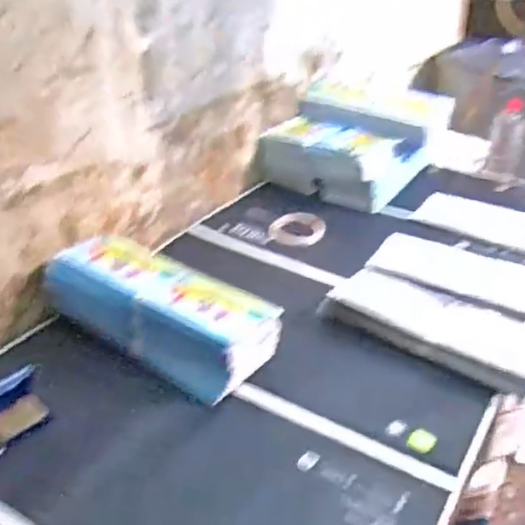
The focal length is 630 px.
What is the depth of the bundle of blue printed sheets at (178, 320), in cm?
88.2
